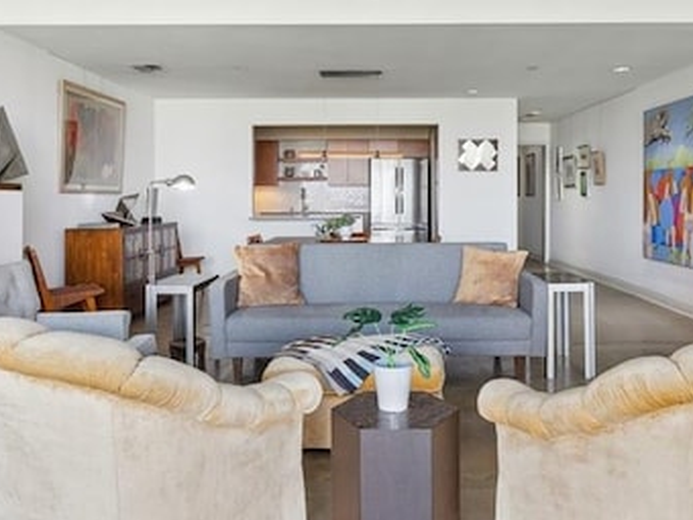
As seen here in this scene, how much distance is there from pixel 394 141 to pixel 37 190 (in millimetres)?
4535

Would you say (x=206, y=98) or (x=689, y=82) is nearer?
(x=689, y=82)

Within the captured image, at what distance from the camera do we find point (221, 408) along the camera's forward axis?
1.69 metres

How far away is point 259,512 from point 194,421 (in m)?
0.50

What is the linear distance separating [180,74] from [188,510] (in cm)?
550

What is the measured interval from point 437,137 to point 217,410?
6.75 metres

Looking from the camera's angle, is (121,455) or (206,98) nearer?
(121,455)

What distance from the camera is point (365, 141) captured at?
8.33 metres

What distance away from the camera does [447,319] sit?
3948mm

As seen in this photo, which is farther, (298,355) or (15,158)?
(15,158)

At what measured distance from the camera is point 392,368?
6.21ft

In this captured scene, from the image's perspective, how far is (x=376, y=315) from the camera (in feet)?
8.37

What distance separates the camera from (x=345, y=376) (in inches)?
116

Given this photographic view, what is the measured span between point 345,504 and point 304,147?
23.3ft

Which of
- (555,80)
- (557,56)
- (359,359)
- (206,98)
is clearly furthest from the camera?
(206,98)

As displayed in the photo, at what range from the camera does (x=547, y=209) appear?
10.4 metres

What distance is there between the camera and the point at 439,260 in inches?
178

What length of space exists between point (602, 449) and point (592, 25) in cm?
383

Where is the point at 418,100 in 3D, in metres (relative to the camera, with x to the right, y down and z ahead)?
(0.96, -2.09, 7.83)

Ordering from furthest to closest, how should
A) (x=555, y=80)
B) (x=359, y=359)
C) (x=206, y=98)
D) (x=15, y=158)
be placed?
(x=206, y=98) → (x=555, y=80) → (x=15, y=158) → (x=359, y=359)

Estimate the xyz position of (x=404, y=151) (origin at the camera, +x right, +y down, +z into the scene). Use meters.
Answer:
(0.81, -1.51, 8.33)

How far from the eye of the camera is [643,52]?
520 cm

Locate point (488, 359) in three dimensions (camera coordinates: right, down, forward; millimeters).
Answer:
(1045, 715, 4525)
